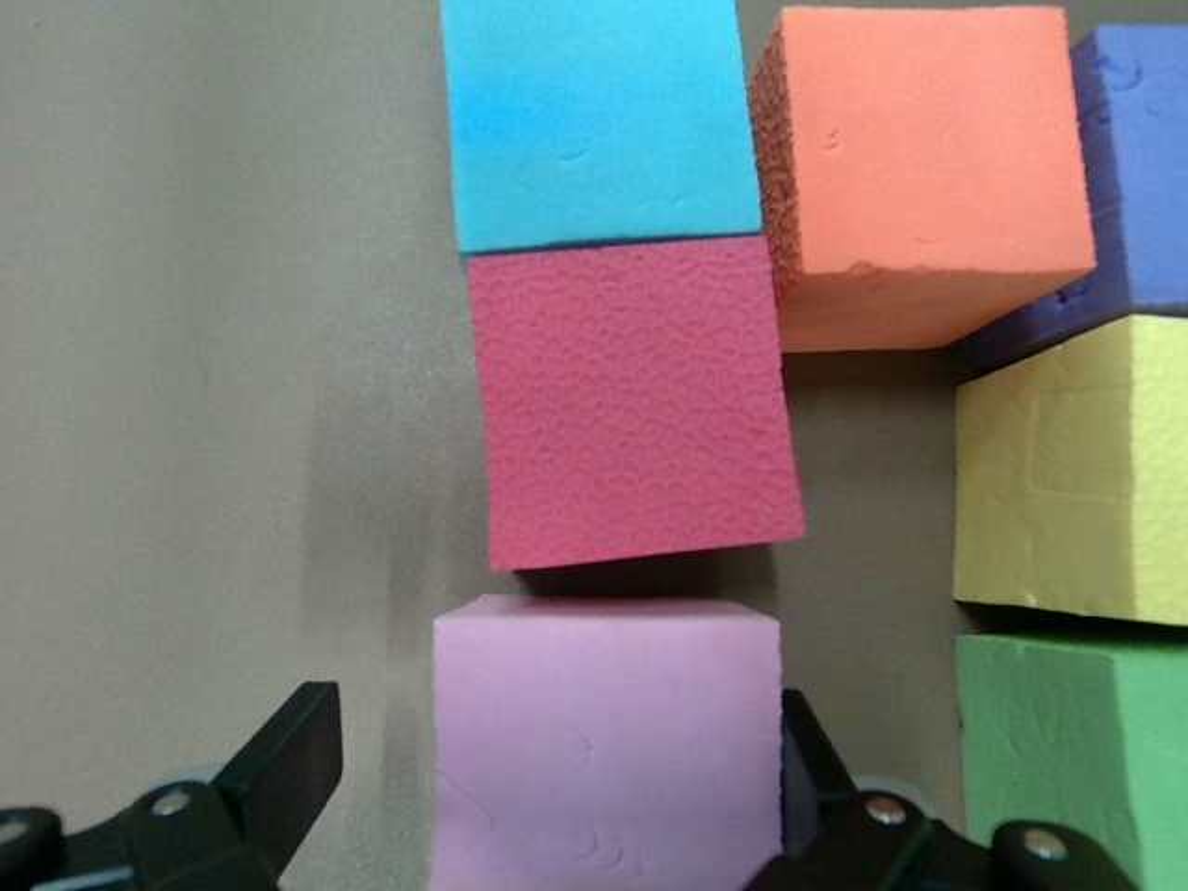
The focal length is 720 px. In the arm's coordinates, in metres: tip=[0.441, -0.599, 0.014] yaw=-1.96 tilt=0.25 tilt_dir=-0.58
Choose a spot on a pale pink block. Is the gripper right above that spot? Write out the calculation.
Pale pink block: at (606, 745)
Spot straight below the gripper: (554, 725)
Gap right in the image: about 0.009 m
Gap up in the image: about 0.004 m
Image right, in the arm's axes = (cos(yaw), sin(yaw)) = (cos(-1.96), sin(-1.96)) = (-0.379, -0.925)
Image up, in the arm's axes = (-sin(yaw), cos(yaw)) = (0.925, -0.379)
Move = gap right * image right + gap up * image up = 0.009 * (-0.379, -0.925) + 0.004 * (0.925, -0.379) = (0.000, -0.010) m
Goal = tip + move = (0.441, -0.599) + (0.000, -0.010) = (0.441, -0.609) m
Distance to move = sqrt(0.000^2 + (-0.010)^2) = 0.010 m
Lined up (within 0.02 m)? 0.010 < 0.02, so yes
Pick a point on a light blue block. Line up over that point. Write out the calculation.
Light blue block: at (594, 123)
Spot straight below the gripper: (554, 725)
Gap right in the image: about 0.010 m
Gap up in the image: about 0.123 m
Image right, in the arm's axes = (cos(yaw), sin(yaw)) = (cos(-1.96), sin(-1.96)) = (-0.379, -0.925)
Image up, in the arm's axes = (-sin(yaw), cos(yaw)) = (0.925, -0.379)
Move = gap right * image right + gap up * image up = 0.010 * (-0.379, -0.925) + 0.123 * (0.925, -0.379) = (0.110, -0.056) m
Goal = tip + move = (0.441, -0.599) + (0.110, -0.056) = (0.551, -0.655) m
Distance to move = sqrt(0.110^2 + (-0.056)^2) = 0.123 m
Lined up before the move (within 0.02 m)? 0.123 >= 0.02, so no
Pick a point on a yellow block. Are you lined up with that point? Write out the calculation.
Yellow block: at (1077, 464)
Spot straight below the gripper: (554, 725)
Gap right in the image: about 0.111 m
Gap up in the image: about 0.055 m
Image right, in the arm's axes = (cos(yaw), sin(yaw)) = (cos(-1.96), sin(-1.96)) = (-0.379, -0.925)
Image up, in the arm's axes = (-sin(yaw), cos(yaw)) = (0.925, -0.379)
Move = gap right * image right + gap up * image up = 0.111 * (-0.379, -0.925) + 0.055 * (0.925, -0.379) = (0.009, -0.124) m
Goal = tip + move = (0.441, -0.599) + (0.009, -0.124) = (0.450, -0.723) m
Distance to move = sqrt(0.009^2 + (-0.124)^2) = 0.124 m
Lined up (within 0.02 m)? 0.124 >= 0.02, so no
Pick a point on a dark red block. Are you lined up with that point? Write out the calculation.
Dark red block: at (632, 398)
Spot straight below the gripper: (554, 725)
Gap right in the image: about 0.016 m
Gap up in the image: about 0.067 m
Image right, in the arm's axes = (cos(yaw), sin(yaw)) = (cos(-1.96), sin(-1.96)) = (-0.379, -0.925)
Image up, in the arm's axes = (-sin(yaw), cos(yaw)) = (0.925, -0.379)
Move = gap right * image right + gap up * image up = 0.016 * (-0.379, -0.925) + 0.067 * (0.925, -0.379) = (0.056, -0.040) m
Goal = tip + move = (0.441, -0.599) + (0.056, -0.040) = (0.497, -0.639) m
Distance to move = sqrt(0.056^2 + (-0.040)^2) = 0.069 m
Lined up (within 0.02 m)? 0.069 >= 0.02, so no
